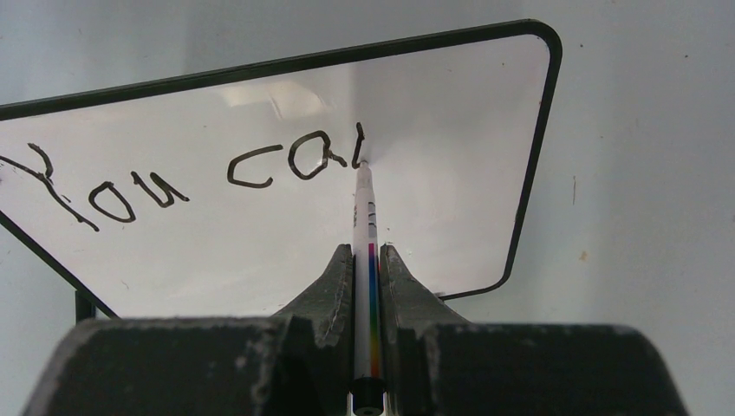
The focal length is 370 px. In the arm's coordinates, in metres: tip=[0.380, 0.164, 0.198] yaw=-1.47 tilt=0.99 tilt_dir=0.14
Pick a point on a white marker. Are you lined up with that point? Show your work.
White marker: at (366, 251)
Where the gripper would land, going straight down: (381, 249)
Error right in the picture ~ 0.000 m
Error up in the picture ~ 0.000 m
Picture right, in the arm's axes = (cos(yaw), sin(yaw)) = (cos(-1.47), sin(-1.47)) = (0.101, -0.995)
Picture up, in the arm's axes = (-sin(yaw), cos(yaw)) = (0.995, 0.101)
Move = error right * picture right + error up * picture up = 0.000 * (0.101, -0.995) + 0.000 * (0.995, 0.101) = (0.000, 0.000) m
Target = tip + move = (0.380, 0.164) + (0.000, 0.000) = (0.380, 0.164) m
Length of the move = sqrt(0.000**2 + 0.000**2) = 0.000 m
Lined up (within 0.02 m)? 0.000 < 0.02, so yes
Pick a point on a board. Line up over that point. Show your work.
Board: at (260, 217)
Where the gripper would land, going straight down: (381, 249)
Error right in the picture ~ -0.067 m
Error up in the picture ~ 0.019 m
Picture right, in the arm's axes = (cos(yaw), sin(yaw)) = (cos(-1.47), sin(-1.47)) = (0.101, -0.995)
Picture up, in the arm's axes = (-sin(yaw), cos(yaw)) = (0.995, 0.101)
Move = error right * picture right + error up * picture up = -0.067 * (0.101, -0.995) + 0.019 * (0.995, 0.101) = (0.012, 0.069) m
Target = tip + move = (0.380, 0.164) + (0.012, 0.069) = (0.392, 0.233) m
Length of the move = sqrt(0.012**2 + 0.069**2) = 0.070 m
Lined up before the move (within 0.02 m)? 0.070 >= 0.02, so no
